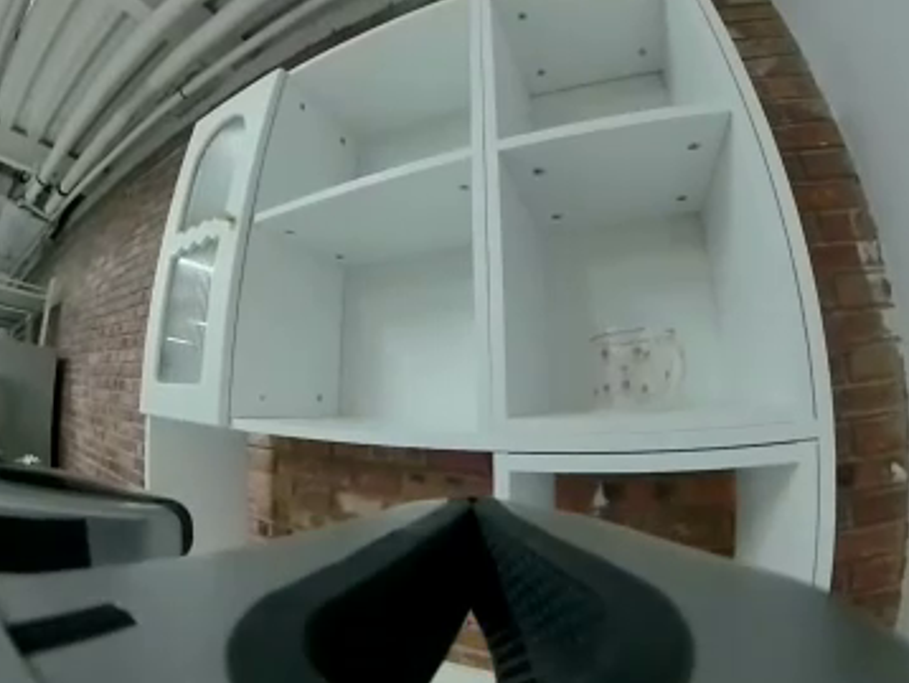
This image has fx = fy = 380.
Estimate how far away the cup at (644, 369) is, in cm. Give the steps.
Real size ≈ 12.7 cm
Edge pixels: (597, 369), (684, 369)
Size in pixels = 684 - 597 = 87 px
Depth = focal length * real size / size in pixels = 380 * 12.7 / 87 = 55.5 cm
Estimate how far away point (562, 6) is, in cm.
50.2
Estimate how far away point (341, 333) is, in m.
0.753
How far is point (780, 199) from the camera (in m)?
0.292
